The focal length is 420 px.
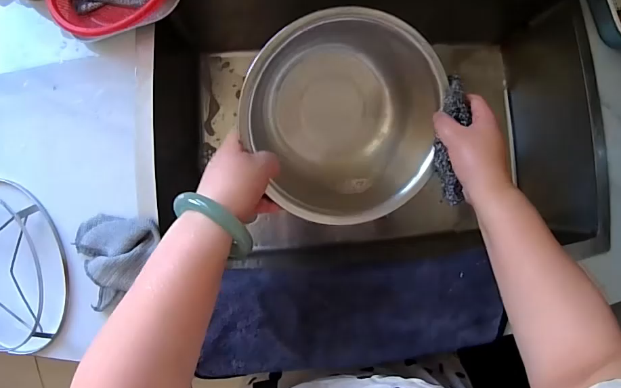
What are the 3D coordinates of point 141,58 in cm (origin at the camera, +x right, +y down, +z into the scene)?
(-19.1, -14.8, 42.1)

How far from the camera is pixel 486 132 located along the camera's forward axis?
365 millimetres

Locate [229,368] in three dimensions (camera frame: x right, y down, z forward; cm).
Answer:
(-9.2, 19.5, 43.1)

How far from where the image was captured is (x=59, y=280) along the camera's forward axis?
1.358ft

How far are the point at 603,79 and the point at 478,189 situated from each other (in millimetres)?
314

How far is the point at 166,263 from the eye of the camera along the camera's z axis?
11.67 inches

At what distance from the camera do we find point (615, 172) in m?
0.453

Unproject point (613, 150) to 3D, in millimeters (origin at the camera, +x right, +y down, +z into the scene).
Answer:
(408, -52, 454)

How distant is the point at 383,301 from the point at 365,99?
224mm

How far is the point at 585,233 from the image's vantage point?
466 mm

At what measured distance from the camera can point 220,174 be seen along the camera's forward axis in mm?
344

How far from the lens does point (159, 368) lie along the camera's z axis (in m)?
0.263

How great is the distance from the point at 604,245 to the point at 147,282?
1.775ft

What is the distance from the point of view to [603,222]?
18.00 inches

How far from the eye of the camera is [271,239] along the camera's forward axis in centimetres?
92.5
